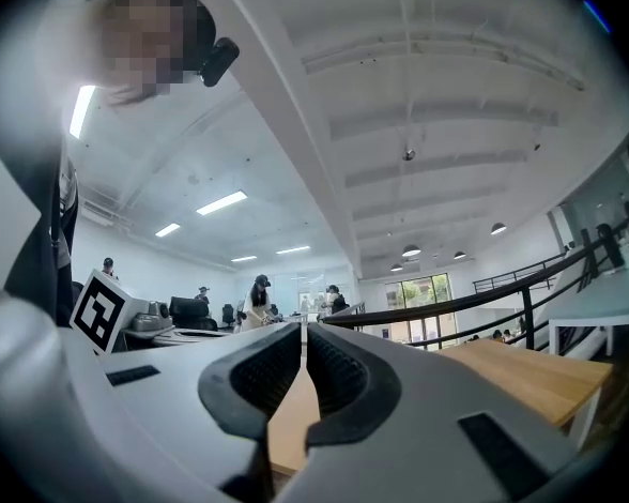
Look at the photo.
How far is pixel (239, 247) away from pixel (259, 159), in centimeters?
Close to 477.7 cm.

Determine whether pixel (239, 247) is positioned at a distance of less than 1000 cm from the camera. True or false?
true

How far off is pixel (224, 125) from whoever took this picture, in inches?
It's 75.4 in away.

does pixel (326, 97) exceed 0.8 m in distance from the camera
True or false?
true

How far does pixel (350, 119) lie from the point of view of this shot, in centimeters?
210.0 cm or so.

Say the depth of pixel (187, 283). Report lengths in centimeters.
518.6 cm from the camera.

